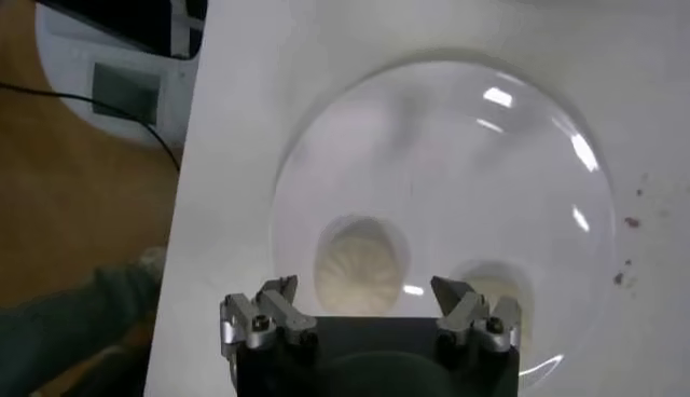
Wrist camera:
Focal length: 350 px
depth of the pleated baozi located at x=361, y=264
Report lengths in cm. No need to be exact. Its depth is about 34 cm.
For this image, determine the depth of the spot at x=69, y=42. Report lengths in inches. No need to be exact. Depth: 33 in.
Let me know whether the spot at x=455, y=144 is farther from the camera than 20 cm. yes
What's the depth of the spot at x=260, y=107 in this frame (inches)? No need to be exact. Around 13 in.
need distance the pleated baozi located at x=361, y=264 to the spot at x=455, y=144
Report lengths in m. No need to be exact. Roughly 0.14 m.
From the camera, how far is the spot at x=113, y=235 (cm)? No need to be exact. About 110 cm.
